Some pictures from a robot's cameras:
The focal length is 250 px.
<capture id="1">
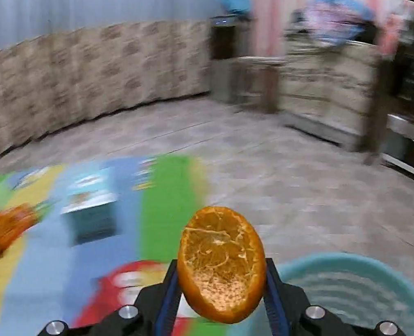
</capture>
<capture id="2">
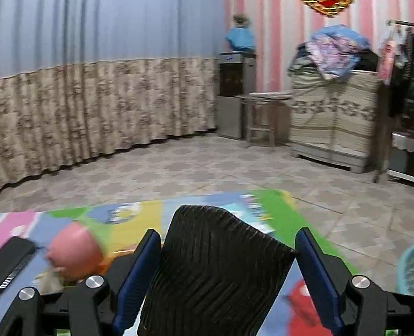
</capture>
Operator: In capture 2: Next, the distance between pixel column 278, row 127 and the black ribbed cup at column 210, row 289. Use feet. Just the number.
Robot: 8.9
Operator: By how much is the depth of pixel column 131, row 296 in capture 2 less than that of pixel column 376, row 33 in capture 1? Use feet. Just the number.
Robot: 4.4
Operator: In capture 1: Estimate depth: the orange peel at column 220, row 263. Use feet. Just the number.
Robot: 0.3
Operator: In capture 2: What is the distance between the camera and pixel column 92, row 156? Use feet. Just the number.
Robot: 7.5
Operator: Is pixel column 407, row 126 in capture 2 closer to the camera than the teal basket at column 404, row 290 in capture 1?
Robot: no
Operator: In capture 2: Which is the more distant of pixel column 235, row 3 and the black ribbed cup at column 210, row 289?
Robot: pixel column 235, row 3
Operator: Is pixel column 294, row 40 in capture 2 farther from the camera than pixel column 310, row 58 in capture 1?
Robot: yes
